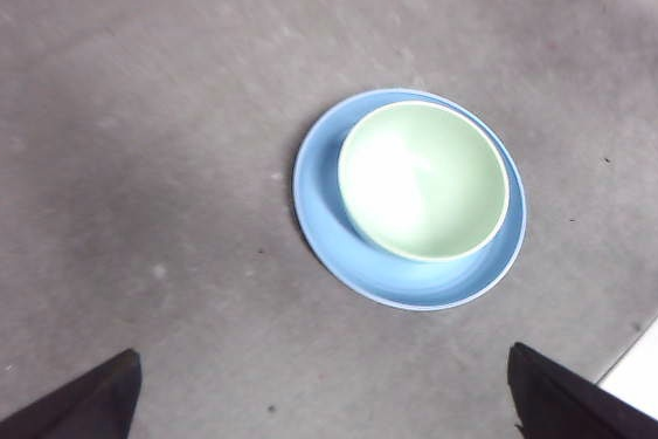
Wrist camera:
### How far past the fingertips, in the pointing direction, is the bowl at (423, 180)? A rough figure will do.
To be level with the bowl at (423, 180), the gripper must still advance 36 centimeters.

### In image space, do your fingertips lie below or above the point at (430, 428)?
In the shot, the fingertips are above the point at (430, 428).

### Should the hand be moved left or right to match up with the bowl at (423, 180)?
Measured against the claw, the bowl at (423, 180) lies right.

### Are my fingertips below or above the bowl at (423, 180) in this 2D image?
In the 2D image, the fingertips are below the bowl at (423, 180).

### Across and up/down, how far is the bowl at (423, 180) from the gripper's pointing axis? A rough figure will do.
The sideways and vertical offset from the gripper's axis to the bowl at (423, 180) is 9 centimeters to the right and 5 centimeters down.

